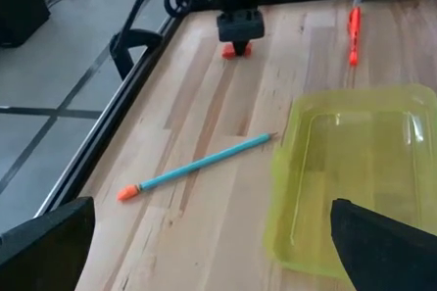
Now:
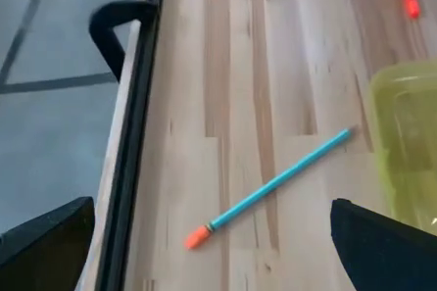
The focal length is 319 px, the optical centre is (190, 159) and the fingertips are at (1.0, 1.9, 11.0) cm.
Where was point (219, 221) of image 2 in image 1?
[147, 184]
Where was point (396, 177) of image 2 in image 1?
[292, 174]
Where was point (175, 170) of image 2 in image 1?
[132, 148]
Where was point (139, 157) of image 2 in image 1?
[109, 138]
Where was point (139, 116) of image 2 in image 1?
[120, 110]
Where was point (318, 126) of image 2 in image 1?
[249, 131]
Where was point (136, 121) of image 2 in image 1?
[117, 112]
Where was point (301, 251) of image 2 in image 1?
[199, 215]
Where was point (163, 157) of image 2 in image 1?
[127, 139]
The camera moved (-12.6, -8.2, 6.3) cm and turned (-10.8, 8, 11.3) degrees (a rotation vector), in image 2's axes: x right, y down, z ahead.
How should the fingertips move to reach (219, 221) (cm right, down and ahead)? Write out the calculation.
Match in image 1: (147, 184)
Lens distortion: small
Without the rotation = (147, 184) rotated by (10.8, -8, -11.3) degrees = (101, 137)
Shift in x = 101 − 219 = -118 px
Pixels from centre = 101 − 190 = -89 px
Depth = (focal length × move right − pixels from centre × move ahead) ÷ shift = (319 × (-12.6) − (-89) × 6.3) ÷ (-118) = (-4019.4 − (-560.7)) ÷ (-118) = -3458.7 ÷ (-118) = 29.3 cm
Right of the camera = (x − centre x) × depth ÷ focal length = (219 − 190) × 29.3 ÷ 319 = 2.7 cm
Down from the camera = (y − centre y) × depth ÷ focal length = (221 − 159) × 29.3 ÷ 319 = 5.7 cm
Offset = (right, down, depth) − fingertips = (2.7, 5.7, 29.3) − (1.0, 1.9, 11.0) = (1.7, 3.8, 18.3) cm
Is that point where the fingertips would close? no
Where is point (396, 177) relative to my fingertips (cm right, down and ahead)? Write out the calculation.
Match in image 1: (292, 174)
Lens distortion: small
Without the rotation = (292, 174) rotated by (10.8, -8, -11.3) degrees = (241, 99)
Shift in x = 241 − 396 = -155 px
Pixels from centre = 241 − 190 = 51 px
Depth = (focal length × move right − pixels from centre × move ahead) ÷ shift = (319 × (-12.6) − 51 × 6.3) ÷ (-155) = (-4019.4 − 321.3) ÷ (-155) = -4340.7 ÷ (-155) = 28.0 cm
Right of the camera ≈ 18.3 cm
Down from the camera ≈ 1.6 cm
Offset = (right, down, depth) − fingertips = (18.3, 1.6, 28.0) − (1.0, 1.9, 11.0) = (17.3, -0.3, 17.0) cm
Is that point where the fingertips would close? no
